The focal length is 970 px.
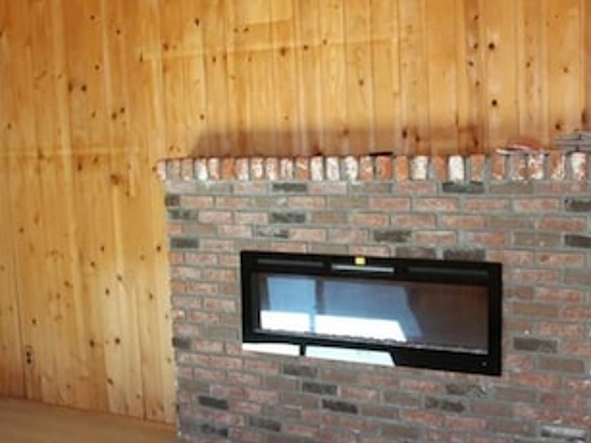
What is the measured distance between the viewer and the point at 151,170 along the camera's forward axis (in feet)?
17.0

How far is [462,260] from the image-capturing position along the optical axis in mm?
3969

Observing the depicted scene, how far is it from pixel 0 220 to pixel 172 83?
5.19 ft

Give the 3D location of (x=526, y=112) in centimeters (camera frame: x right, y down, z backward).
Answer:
(95, -45, -398)

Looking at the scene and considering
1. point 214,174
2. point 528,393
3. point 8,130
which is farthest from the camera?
point 8,130

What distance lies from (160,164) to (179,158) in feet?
0.35

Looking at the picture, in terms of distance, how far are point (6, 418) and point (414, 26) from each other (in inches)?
126

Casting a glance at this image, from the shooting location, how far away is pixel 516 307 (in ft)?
12.7

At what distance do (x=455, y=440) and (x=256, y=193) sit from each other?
145 cm

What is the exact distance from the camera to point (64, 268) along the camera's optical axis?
18.5ft

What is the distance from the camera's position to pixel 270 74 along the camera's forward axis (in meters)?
4.68

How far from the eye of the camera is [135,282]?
533 cm

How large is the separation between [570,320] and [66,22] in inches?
126

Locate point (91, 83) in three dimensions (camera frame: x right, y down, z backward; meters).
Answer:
(-1.09, -0.74, -5.36)

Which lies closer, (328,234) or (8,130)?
(328,234)

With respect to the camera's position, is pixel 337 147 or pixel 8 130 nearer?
pixel 337 147

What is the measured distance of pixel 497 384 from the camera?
3.93 m

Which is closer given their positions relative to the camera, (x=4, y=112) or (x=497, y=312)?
(x=497, y=312)

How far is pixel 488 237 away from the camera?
390 cm

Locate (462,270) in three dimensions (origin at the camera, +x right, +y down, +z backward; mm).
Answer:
(692, 202, -3967)

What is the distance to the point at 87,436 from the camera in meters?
5.17

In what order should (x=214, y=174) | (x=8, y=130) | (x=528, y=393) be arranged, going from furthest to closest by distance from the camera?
(x=8, y=130) → (x=214, y=174) → (x=528, y=393)

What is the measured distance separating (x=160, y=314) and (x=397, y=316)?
1578 mm
